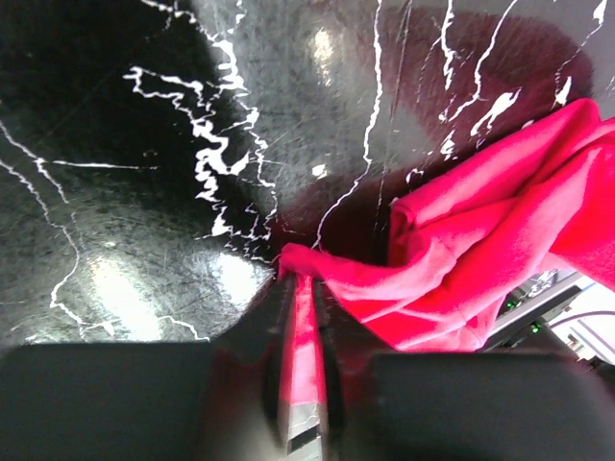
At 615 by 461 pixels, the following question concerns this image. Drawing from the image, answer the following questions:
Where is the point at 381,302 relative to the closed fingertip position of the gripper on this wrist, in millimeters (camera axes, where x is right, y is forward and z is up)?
(31, 2, -8)

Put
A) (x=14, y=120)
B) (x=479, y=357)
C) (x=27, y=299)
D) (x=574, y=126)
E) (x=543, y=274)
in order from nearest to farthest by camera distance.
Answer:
(x=479, y=357) < (x=14, y=120) < (x=27, y=299) < (x=574, y=126) < (x=543, y=274)

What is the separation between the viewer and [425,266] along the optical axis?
0.150m

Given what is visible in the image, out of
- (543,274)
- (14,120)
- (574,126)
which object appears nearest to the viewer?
(14,120)

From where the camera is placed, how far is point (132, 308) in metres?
0.125

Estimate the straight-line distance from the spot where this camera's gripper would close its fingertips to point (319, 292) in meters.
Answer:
0.025

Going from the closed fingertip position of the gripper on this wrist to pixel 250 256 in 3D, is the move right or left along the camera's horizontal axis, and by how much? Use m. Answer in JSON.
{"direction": "left", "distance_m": 0.019}

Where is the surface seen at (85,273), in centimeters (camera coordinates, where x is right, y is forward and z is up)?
(-6.4, 10.7, -1.1)

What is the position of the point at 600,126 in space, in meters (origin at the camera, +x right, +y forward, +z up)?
(0.128, 0.163, 0.048)

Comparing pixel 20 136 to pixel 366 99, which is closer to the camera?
pixel 20 136

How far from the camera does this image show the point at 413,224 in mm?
151

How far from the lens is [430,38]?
0.110 meters

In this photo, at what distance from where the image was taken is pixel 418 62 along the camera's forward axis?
11.4cm

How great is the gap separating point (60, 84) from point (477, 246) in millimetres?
162

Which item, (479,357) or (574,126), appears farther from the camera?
(574,126)

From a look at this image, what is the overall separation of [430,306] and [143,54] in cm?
14.9

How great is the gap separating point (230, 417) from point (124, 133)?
0.220 feet

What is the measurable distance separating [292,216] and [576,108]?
5.63 inches

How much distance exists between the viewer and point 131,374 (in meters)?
0.032

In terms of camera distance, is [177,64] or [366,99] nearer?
[177,64]

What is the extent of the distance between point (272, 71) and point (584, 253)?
174mm

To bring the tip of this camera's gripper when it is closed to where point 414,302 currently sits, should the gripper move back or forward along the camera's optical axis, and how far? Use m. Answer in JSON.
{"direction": "forward", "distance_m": 0.023}

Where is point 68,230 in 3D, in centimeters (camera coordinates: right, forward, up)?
(-6.2, 9.6, 0.1)

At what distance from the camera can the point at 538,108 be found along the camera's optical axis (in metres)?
0.163

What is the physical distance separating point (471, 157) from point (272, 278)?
0.099 m

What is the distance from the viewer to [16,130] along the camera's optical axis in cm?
7.5

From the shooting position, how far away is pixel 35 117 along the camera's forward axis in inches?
2.97
